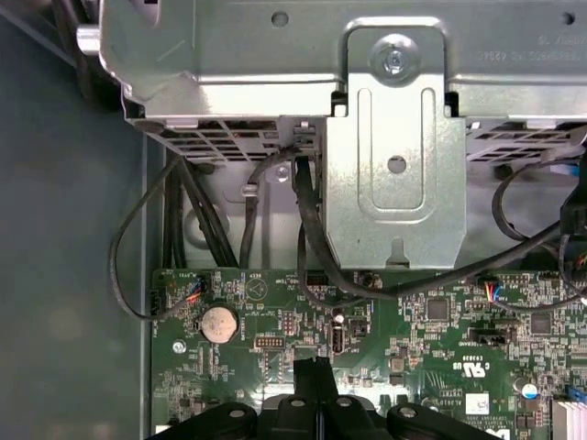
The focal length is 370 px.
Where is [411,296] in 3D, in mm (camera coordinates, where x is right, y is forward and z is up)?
(68, 205, -41)

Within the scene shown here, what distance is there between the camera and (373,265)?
12.5 centimetres

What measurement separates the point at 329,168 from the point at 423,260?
0.148ft

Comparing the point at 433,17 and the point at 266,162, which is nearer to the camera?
the point at 433,17

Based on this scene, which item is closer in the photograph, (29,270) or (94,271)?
(29,270)

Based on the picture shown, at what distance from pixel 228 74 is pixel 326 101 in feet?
0.12

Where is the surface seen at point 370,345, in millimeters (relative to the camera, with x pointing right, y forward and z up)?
(44, 205, -68)

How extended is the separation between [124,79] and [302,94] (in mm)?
67

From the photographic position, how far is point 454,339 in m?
0.20

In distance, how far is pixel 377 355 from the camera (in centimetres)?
20.5

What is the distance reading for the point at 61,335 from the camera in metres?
0.13

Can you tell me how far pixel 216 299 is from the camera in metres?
0.21

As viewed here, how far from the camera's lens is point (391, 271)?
0.20 meters

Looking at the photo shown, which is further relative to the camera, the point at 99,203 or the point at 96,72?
the point at 99,203

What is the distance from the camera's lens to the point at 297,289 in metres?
0.21

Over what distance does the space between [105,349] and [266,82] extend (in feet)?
0.45

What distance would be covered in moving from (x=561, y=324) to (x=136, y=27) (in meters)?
0.24

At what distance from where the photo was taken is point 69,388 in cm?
13.8

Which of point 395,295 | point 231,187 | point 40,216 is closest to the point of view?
point 40,216

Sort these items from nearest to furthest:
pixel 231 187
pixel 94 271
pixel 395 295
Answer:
pixel 94 271
pixel 395 295
pixel 231 187

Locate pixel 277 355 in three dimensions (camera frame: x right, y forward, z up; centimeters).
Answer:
(-0.8, 20.6, -7.4)

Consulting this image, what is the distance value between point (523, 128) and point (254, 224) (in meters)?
0.14

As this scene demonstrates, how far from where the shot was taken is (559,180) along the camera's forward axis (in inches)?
8.58
